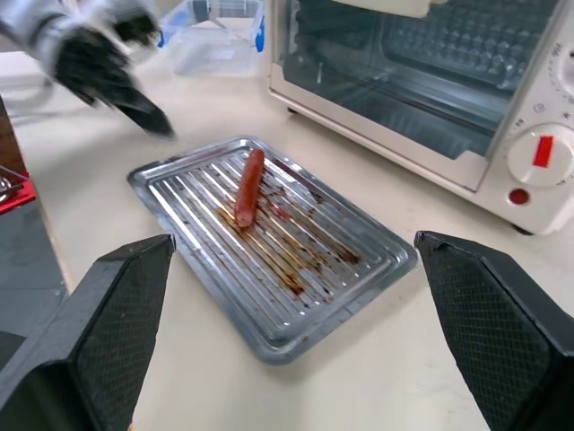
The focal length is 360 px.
Prompt: Of the tray at pixel 269,260 and the point at 73,183, is the latter farther from the camera? Return a boolean.
Response: true

Prompt: Say the depth of the point at 307,93.
Response: 0.396 m, roughly.

Prompt: hey which is further back, the point at 370,323 or the point at 444,302
Response: That's the point at 370,323.

Prompt: Could you figure out which of the point at 321,164 and the point at 535,312 is farther away?
Response: The more distant is the point at 321,164.

Prompt: what is distance between the point at 370,323 and the tray at pixel 269,260
Response: About 0.084 m.

